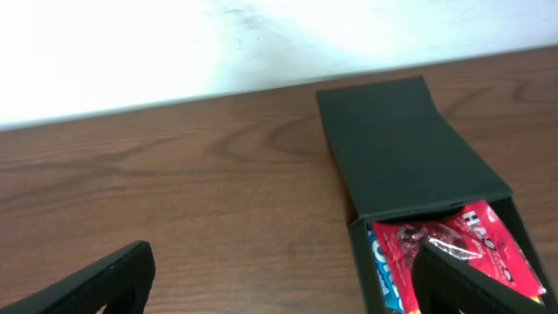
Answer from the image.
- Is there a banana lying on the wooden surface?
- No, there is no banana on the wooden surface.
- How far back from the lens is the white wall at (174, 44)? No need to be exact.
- approx. 43 cm
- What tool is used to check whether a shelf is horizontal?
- A spirit level
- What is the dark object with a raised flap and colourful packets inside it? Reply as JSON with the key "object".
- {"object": "box"}
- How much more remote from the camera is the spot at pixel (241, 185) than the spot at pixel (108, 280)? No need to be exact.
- approx. 38 cm
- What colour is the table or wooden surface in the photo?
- The wooden surface is brown.
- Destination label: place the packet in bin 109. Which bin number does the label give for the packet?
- The label gives bin 109.
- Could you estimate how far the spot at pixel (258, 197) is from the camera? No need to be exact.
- approx. 44 cm
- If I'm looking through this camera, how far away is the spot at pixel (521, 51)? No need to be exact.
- approx. 54 cm
